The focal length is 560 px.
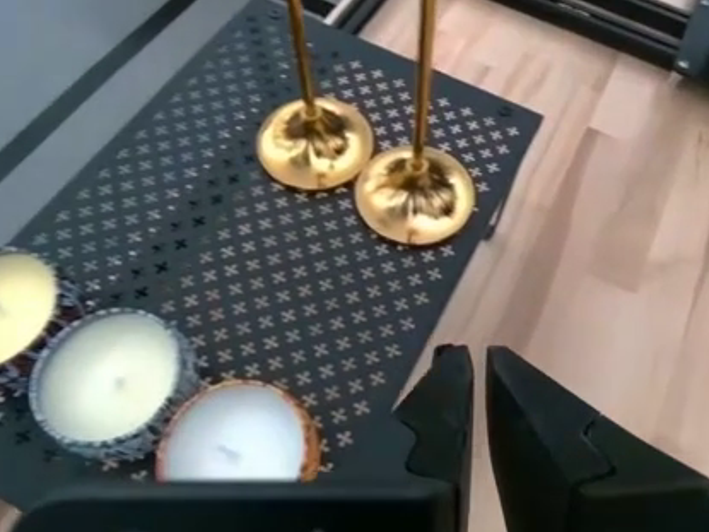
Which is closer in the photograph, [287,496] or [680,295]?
[287,496]

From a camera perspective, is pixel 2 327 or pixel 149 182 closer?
pixel 2 327

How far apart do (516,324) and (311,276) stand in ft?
0.66

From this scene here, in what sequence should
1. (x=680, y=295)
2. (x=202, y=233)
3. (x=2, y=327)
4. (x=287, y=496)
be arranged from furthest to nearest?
(x=680, y=295)
(x=202, y=233)
(x=2, y=327)
(x=287, y=496)

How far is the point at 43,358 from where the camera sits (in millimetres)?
247

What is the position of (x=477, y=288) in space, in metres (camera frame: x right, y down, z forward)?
(0.101, 0.018, 0.441)

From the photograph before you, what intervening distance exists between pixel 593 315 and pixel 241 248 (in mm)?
282

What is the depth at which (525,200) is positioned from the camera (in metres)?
0.48

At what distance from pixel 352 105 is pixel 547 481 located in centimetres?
31.6

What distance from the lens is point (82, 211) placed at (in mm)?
324

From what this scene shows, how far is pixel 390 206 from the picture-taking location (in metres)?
0.30

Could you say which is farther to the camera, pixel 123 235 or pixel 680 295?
pixel 680 295

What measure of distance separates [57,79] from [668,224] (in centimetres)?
171.6

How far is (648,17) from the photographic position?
565 millimetres

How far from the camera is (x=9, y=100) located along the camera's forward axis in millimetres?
1652

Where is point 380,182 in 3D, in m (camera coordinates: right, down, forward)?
(0.015, -0.047, 0.311)

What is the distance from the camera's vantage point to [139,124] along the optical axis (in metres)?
0.35

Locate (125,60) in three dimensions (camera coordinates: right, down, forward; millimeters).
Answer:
(-651, -591, 1709)

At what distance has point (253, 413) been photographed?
9.09 inches

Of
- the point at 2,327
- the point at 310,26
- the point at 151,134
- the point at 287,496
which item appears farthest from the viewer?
the point at 310,26

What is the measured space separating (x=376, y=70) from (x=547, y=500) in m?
0.34

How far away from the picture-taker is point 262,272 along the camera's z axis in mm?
302

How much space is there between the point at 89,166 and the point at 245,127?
0.290ft
